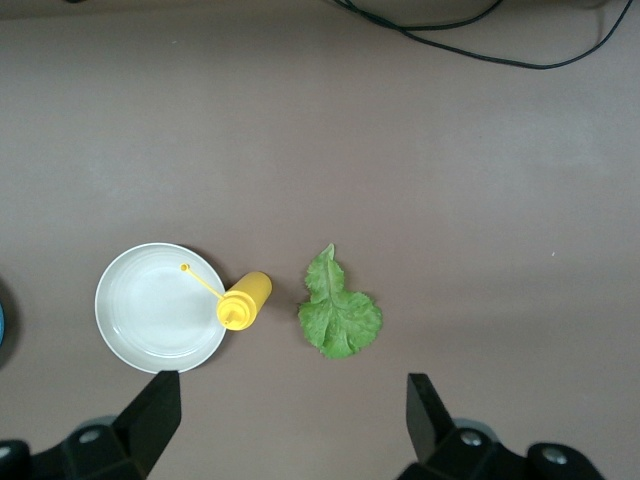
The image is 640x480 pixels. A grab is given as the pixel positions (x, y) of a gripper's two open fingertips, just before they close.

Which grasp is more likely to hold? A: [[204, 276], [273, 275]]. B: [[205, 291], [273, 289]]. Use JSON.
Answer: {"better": "B", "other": "misses"}

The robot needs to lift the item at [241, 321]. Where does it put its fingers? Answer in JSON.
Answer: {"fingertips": [[219, 286], [262, 322]]}

